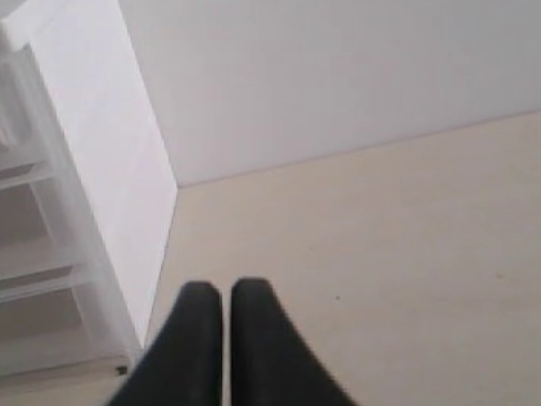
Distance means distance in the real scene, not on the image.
Point <403, 377> and point <118, 203> sit about 0.21 m from each other.
Along the optical axis, point <270, 23> lies beyond point <534, 320> by 0.17 m.
Point <180, 345> is at a depth of 0.09 m.
From where the picture was taken, point <118, 203> is about 0.51 m away.
Comparing how far point <403, 377> and point <272, 268> are from the camera, the nearer is point <403, 377>.
From the viewpoint of this photo, point <209, 98> is 0.66 m away.
